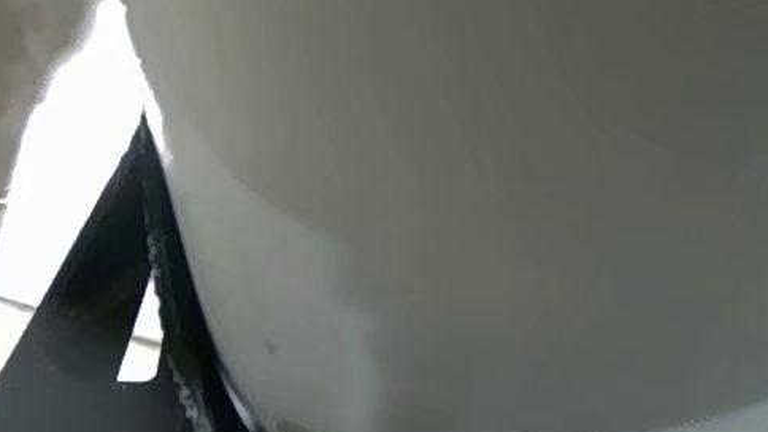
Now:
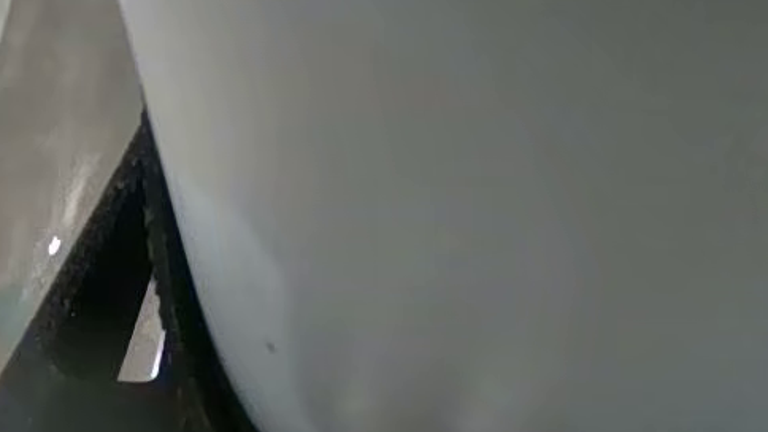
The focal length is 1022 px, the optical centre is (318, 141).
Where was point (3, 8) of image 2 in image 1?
out of view
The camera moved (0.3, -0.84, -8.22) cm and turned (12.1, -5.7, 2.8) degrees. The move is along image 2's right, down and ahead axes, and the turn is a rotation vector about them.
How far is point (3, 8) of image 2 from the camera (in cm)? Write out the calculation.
Match in image 1: out of view, so can't triangulate
Estimated depth ≈ 40.5 cm
